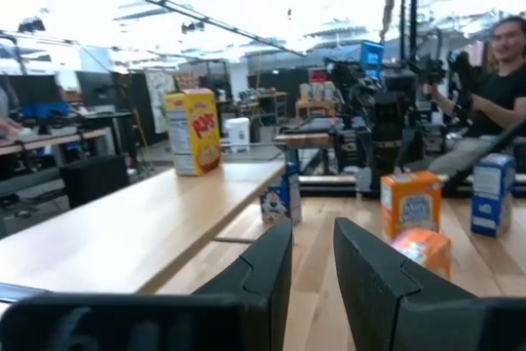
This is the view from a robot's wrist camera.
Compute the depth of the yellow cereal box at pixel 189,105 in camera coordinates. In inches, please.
17.7
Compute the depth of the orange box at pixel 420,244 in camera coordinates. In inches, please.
10.7
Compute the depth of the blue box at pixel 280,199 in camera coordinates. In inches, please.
24.1
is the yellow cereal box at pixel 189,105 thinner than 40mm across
no
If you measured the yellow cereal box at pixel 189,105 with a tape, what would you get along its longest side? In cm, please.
12.4
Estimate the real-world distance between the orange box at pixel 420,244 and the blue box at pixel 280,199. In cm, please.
36.4
